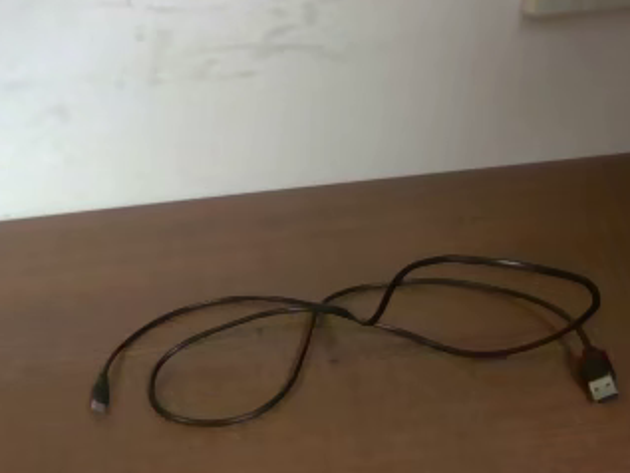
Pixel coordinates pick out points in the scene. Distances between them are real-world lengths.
pixel x=199, y=442 ↔ pixel x=211, y=370 distance - 6.1 centimetres
white wall position in the image - x=179, y=52
